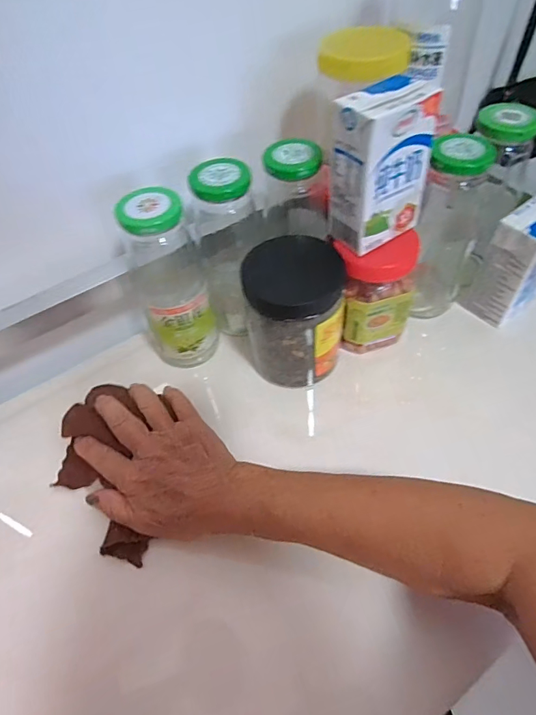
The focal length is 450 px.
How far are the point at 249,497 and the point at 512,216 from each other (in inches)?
12.39

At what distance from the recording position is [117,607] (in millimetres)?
320

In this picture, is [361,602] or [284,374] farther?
[284,374]

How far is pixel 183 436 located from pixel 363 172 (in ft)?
0.78

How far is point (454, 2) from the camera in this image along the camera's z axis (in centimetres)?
34.5

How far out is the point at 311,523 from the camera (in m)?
0.28

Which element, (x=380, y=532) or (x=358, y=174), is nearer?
(x=380, y=532)

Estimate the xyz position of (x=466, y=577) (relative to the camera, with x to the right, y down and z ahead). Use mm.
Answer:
(106, 118, 243)

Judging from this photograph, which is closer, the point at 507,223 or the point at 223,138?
the point at 507,223

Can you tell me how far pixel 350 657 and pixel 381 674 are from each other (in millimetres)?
21

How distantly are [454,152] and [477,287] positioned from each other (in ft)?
0.48

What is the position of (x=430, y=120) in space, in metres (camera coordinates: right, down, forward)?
(0.113, -0.165, 0.316)

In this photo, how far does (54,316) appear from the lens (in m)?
0.45

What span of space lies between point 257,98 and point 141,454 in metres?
0.33

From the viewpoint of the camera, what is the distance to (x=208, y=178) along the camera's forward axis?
13.80 inches

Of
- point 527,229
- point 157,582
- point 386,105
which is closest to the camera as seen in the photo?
point 386,105

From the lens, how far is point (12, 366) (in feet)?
1.43

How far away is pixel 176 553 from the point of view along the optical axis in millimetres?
344

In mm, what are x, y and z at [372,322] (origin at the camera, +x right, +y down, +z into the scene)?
(93, -31, 406)

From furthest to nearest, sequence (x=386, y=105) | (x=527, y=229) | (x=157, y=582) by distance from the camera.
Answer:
1. (x=527, y=229)
2. (x=157, y=582)
3. (x=386, y=105)

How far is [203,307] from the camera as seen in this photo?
1.299 ft

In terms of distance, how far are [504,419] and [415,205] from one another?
26.3cm

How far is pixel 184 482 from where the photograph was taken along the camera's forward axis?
32.3 centimetres
